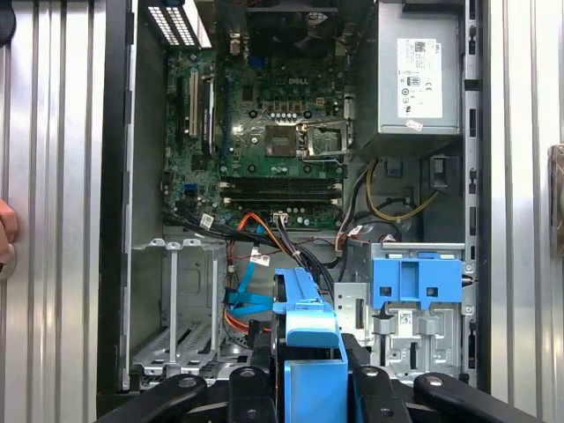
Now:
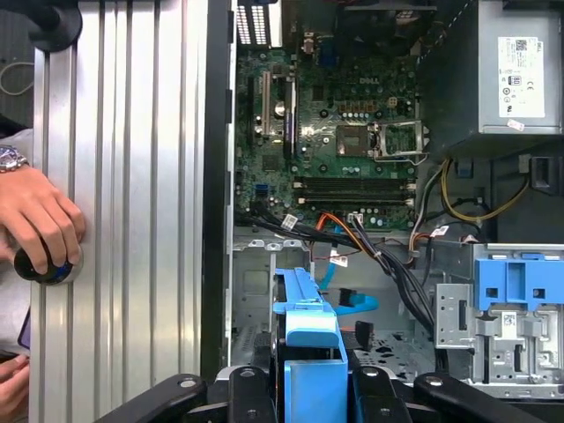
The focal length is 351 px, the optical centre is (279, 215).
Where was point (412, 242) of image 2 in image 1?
[337, 242]
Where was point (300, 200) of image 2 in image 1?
[226, 200]
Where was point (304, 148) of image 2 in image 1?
[232, 148]
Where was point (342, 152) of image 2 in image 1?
[270, 152]
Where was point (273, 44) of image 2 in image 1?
[202, 45]
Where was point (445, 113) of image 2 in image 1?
[362, 113]
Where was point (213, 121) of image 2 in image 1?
[111, 121]
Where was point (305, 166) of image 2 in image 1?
[234, 166]
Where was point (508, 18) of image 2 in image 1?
[408, 19]
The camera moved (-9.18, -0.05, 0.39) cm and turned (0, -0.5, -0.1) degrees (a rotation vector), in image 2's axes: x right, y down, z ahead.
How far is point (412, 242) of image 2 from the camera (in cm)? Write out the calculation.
Same point in image 1: (337, 242)
Lens distortion: small
With the camera's turn undone = (337, 242) rotated by (0, 0.5, 0.1) degrees = (340, 242)
Shift in x = 340 - 412 = -72 px
Pixels from centre = 340 - 279 = 61 px
Depth = (focal length * move right - pixels from centre * move ahead) / shift = (351 * (-9.18) - 61 * 0.39) / (-72) = (-3222.18 - 23.79) / (-72) = -3245.97 / (-72) = 45.1 cm
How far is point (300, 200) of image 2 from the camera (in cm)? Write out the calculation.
Same point in image 1: (226, 200)
Lens distortion: small
With the camera's turn undone = (226, 200) rotated by (0, 0.5, 0.1) degrees = (229, 200)
Shift in x = 229 - 300 = -71 px
Pixels from centre = 229 - 279 = -50 px
Depth = (focal length * move right - pixels from centre * move ahead) / shift = (351 * (-9.18) - (-50) * 0.39) / (-71) = (-3222.18 - (-19.5)) / (-71) = -3202.68 / (-71) = 45.1 cm
